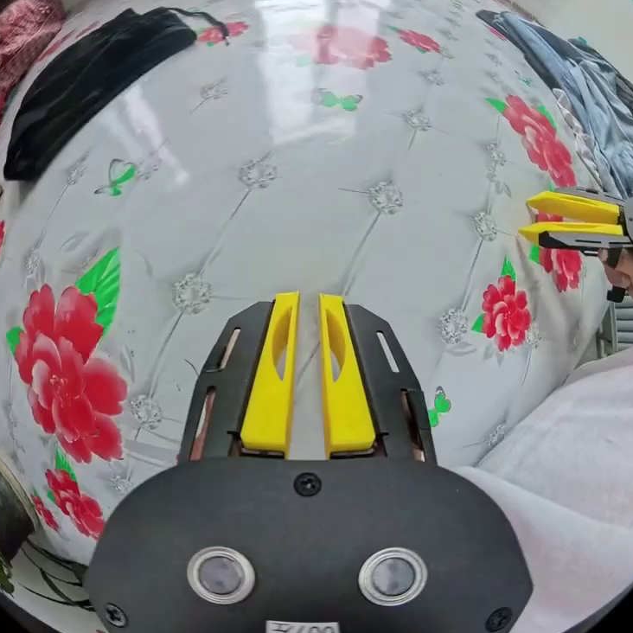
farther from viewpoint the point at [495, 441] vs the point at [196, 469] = The point at [495, 441]
